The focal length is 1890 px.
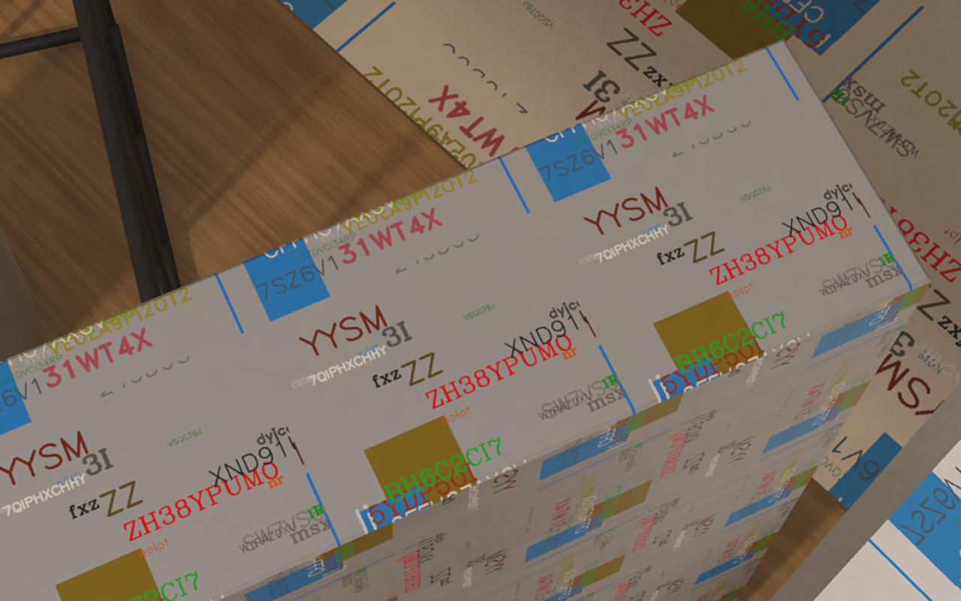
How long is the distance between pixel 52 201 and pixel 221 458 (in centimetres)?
35.4

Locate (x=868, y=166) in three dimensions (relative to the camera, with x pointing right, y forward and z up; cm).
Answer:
(32.0, 155.6, 11.0)

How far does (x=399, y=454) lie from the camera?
33.3cm

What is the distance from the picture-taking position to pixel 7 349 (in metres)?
0.616

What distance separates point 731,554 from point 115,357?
0.714ft

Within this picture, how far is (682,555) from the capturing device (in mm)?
473

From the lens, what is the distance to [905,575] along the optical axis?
48.5 centimetres

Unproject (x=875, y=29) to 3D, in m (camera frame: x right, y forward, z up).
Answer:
(0.337, 1.607, 0.230)

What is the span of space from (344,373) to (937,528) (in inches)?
7.70

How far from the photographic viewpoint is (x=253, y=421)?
33.4 centimetres

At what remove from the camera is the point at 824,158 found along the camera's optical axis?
1.173 ft

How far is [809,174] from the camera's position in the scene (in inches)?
14.02

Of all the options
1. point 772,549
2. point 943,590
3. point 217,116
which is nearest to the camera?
point 943,590

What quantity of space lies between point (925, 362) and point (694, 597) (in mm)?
999

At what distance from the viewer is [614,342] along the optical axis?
0.342 metres

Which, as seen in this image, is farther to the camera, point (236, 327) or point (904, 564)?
point (904, 564)

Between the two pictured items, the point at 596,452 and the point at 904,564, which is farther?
the point at 904,564

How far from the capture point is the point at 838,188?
35.5cm

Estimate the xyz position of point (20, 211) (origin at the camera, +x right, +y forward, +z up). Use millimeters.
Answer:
(-161, 662, 31)

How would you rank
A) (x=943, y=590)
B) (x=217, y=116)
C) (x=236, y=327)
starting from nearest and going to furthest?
(x=236, y=327)
(x=943, y=590)
(x=217, y=116)

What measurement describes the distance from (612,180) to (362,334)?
0.056 meters

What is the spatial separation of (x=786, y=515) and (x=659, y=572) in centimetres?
3.8

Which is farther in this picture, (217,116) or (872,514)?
(217,116)
